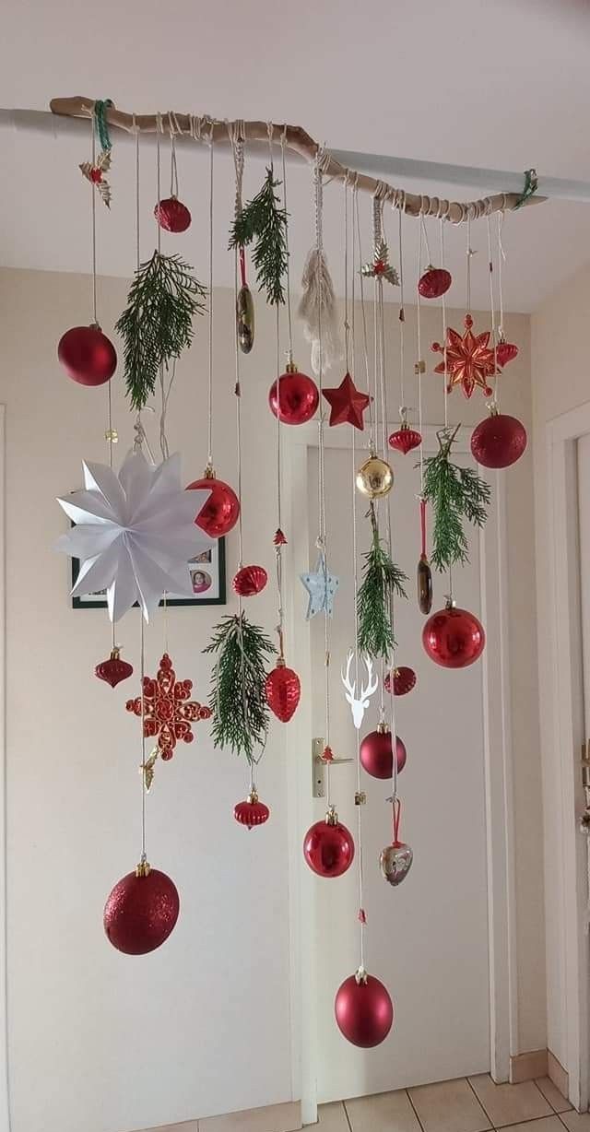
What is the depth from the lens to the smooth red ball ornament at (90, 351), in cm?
61.3
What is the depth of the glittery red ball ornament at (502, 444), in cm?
71.1
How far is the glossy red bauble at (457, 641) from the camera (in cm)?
67.5
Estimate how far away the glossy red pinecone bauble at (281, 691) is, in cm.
63.2
